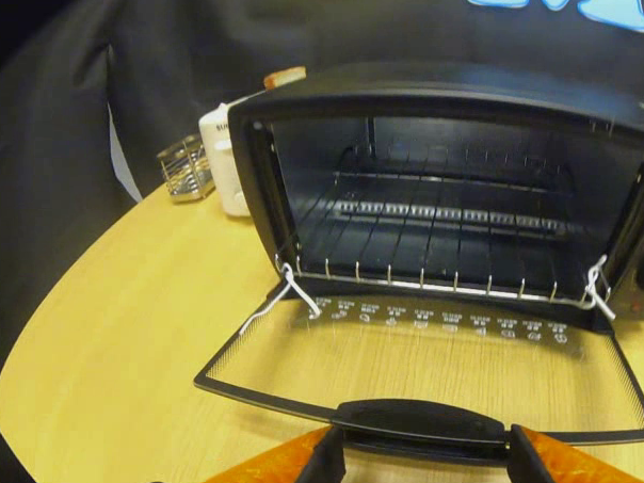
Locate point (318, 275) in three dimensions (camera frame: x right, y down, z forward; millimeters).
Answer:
(-3, 29, 262)

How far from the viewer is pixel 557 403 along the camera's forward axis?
0.164 m

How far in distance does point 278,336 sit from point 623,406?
28.0 centimetres

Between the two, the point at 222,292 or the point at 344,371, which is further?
the point at 222,292

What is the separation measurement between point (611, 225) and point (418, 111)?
6.16 inches

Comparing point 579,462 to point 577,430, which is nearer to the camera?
point 579,462

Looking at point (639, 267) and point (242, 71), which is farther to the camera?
point (242, 71)

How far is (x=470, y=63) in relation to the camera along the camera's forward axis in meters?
0.524

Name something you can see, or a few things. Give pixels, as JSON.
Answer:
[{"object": "wire rack", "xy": [438, 275]}, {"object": "black toaster oven", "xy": [481, 190]}, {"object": "small wire holder", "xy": [184, 168]}]

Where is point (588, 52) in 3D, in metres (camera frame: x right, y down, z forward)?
(0.431, -0.450, 0.403)

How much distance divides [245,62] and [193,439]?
0.783 m

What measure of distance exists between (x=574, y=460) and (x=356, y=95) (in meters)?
0.214

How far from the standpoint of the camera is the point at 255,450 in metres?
0.192

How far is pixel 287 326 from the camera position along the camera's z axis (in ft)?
0.943

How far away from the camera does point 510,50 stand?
47.5cm

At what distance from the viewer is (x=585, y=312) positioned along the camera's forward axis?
7.22 inches

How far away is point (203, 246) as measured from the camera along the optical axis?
1.429 ft

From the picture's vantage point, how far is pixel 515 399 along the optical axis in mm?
179
